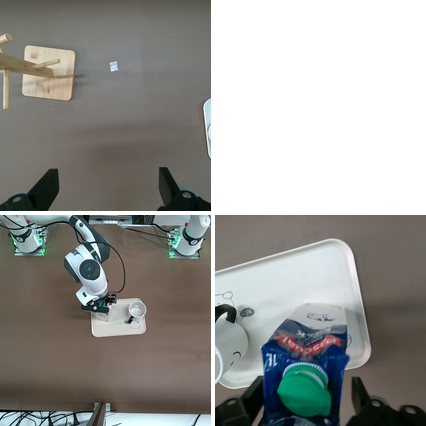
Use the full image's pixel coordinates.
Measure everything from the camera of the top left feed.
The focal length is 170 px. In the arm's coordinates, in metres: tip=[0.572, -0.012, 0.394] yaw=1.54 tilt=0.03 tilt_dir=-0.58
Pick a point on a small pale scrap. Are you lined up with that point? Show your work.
Small pale scrap: at (113, 65)
Spot straight below the gripper: (119, 112)
Error right in the image ≈ -0.014 m
Error up in the image ≈ 0.154 m
Image right, in the arm's axes = (cos(yaw), sin(yaw)) = (cos(1.54), sin(1.54)) = (0.031, 1.000)
Image up, in the arm's axes = (-sin(yaw), cos(yaw)) = (-1.000, 0.031)
Move = error right · image right + error up · image up = -0.014 · (0.031, 1.000) + 0.154 · (-1.000, 0.031) = (-0.154, -0.009) m
Target = tip + move = (0.572, -0.012) + (-0.154, -0.009) = (0.418, -0.021) m
Distance to move = √((-0.154)² + (-0.009)²) = 0.154 m
Lined up (within 0.02 m)? 0.154 ≥ 0.02, so no
